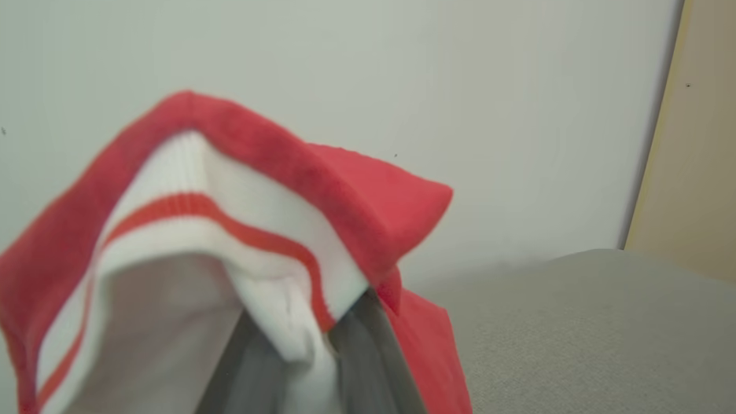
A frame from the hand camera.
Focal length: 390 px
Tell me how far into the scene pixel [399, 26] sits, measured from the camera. 59.3 cm
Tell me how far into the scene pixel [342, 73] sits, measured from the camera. 56.8 cm
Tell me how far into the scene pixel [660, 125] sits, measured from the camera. 83.5 cm
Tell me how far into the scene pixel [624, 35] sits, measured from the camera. 84.5 cm
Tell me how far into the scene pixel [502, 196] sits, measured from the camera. 79.0 cm
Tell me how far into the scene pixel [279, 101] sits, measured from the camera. 53.3 cm
